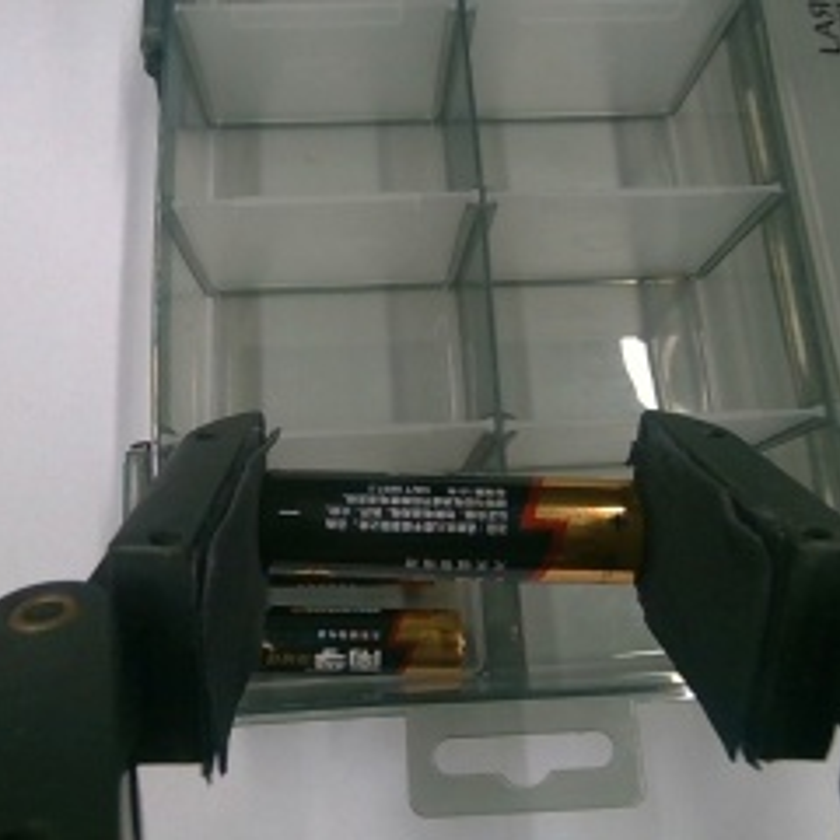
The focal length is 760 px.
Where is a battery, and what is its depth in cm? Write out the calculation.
Pixel: (449, 523)
Endpoints: (448, 573), (451, 478)
Size in the image = sqrt((451 - 448)**2 + (573 - 478)**2) = 95 px
True size ~ 1.0 cm
Distance = focal length * true size / size in the image = 760 * 1.0 / 95 = 8.0 cm
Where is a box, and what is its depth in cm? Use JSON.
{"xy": [484, 316], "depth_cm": 15.6}
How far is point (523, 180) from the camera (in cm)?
20.3
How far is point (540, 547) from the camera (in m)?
0.08
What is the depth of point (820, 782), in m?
0.17
